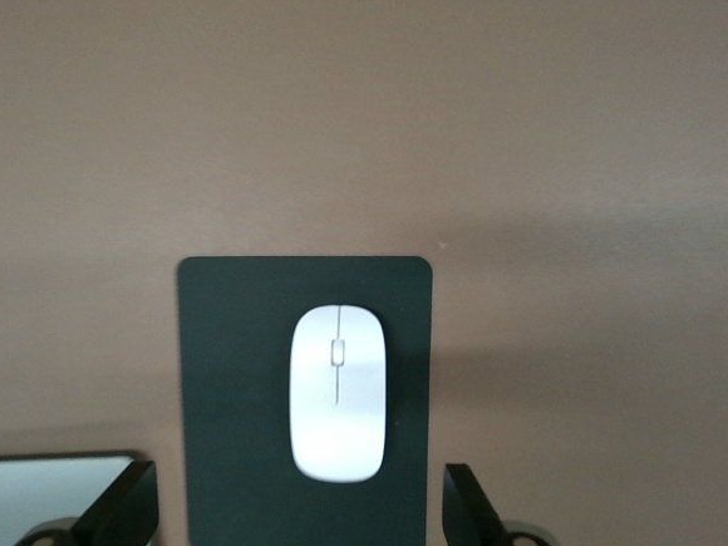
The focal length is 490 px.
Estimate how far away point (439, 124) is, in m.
0.28
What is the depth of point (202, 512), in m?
0.33
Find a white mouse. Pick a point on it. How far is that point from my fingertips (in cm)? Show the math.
Where the fingertips would meet: at (299, 489), depth ≈ 16.4 cm
White mouse: at (339, 340), depth ≈ 28.5 cm
Forward = object depth − fingertip depth = 28.5 − 16.4 = 12.1 cm
Right of the fingertips ≈ 1.6 cm
Down from the fingertips ≈ -4.2 cm
Straight-line distance = √(forward² + right² + down²) = √(12.1² + 1.6² + (-4.2)²) = 12.9 cm
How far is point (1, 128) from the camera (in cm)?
30.7
